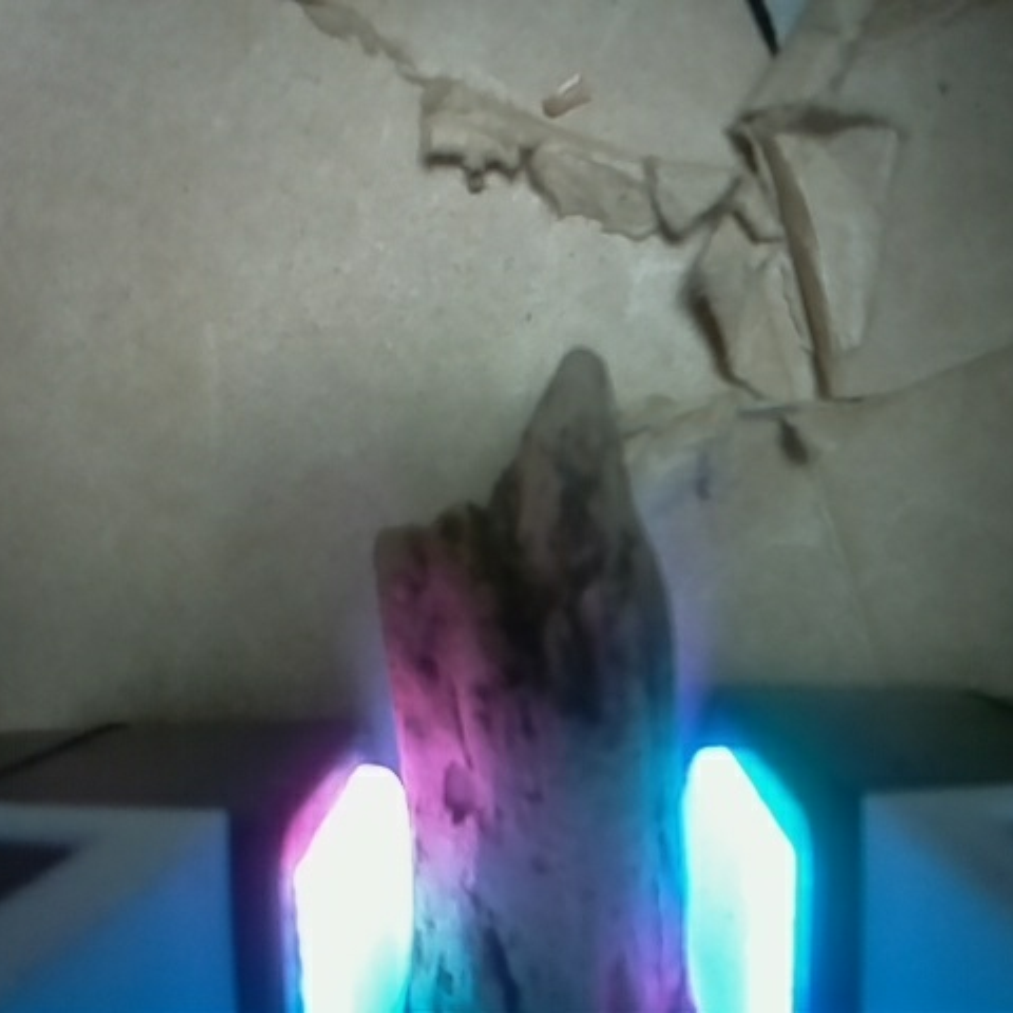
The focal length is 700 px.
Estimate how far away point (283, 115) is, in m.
0.056
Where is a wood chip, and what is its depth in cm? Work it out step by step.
Position in the image: (532, 695)
Endpoints: (392, 701), (674, 678)
Span in the image = sqrt((674 - 392)**2 + (701 - 678)**2) = 283 px
Physical span ~ 2.5 cm
Depth = focal length * physical span / span in the image = 700 * 2.5 / 283 = 6.2 cm
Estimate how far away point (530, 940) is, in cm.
6.1
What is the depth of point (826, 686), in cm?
6.3
